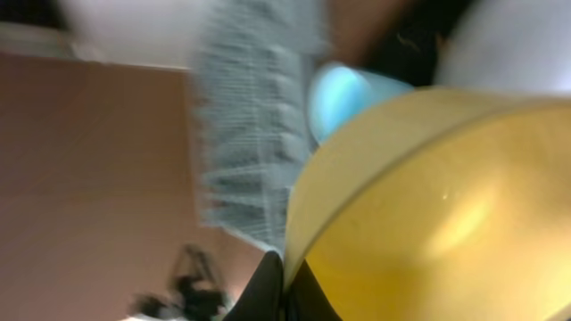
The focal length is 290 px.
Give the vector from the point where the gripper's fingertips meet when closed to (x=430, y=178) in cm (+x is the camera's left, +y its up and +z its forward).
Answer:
(-6.8, 2.6, 3.8)

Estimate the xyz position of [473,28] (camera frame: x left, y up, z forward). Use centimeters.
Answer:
(-16.1, 11.1, 24.3)

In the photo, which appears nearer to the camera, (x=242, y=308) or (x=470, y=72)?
(x=242, y=308)

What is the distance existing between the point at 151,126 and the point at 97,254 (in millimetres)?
291

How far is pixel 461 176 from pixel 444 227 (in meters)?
0.028

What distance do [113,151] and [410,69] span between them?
1.962 ft

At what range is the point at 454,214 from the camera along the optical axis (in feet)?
0.461

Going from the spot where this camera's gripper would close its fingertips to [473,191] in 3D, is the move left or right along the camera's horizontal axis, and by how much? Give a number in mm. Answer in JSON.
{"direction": "right", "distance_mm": 89}

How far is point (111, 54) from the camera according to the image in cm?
62.2

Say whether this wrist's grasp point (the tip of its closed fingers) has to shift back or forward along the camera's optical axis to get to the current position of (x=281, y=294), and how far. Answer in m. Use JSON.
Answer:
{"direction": "back", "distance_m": 0.024}

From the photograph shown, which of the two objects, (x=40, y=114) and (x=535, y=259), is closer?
(x=535, y=259)

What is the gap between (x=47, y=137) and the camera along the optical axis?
1.938ft

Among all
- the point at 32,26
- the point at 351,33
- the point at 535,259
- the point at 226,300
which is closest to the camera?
the point at 535,259

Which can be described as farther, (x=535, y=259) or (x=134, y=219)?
(x=134, y=219)

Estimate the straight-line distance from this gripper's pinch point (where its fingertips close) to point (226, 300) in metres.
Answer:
0.426

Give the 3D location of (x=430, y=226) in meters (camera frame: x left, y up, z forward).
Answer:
(-0.073, -0.033, 0.143)

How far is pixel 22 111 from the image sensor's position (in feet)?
1.913

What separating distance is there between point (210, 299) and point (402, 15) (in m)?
0.479

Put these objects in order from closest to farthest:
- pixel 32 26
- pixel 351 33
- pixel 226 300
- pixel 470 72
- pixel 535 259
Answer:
pixel 535 259 < pixel 470 72 < pixel 351 33 < pixel 226 300 < pixel 32 26

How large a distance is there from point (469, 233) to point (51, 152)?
0.727 metres

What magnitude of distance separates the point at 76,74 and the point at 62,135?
0.440 feet

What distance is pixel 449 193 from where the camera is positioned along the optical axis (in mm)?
137

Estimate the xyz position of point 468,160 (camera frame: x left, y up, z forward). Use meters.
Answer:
(-0.082, -0.001, 0.127)

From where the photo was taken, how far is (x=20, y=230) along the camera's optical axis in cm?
56.5

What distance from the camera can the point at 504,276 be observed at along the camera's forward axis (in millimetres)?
130

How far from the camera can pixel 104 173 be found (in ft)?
2.011

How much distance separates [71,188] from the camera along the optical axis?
23.39 inches
